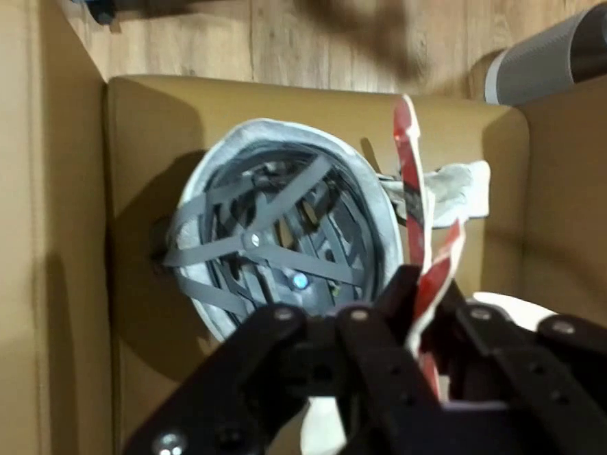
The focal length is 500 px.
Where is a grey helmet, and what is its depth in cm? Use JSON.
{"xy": [310, 244], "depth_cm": 55.7}
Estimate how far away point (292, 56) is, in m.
1.061
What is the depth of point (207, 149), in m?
0.568
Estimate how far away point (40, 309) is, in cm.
32.7
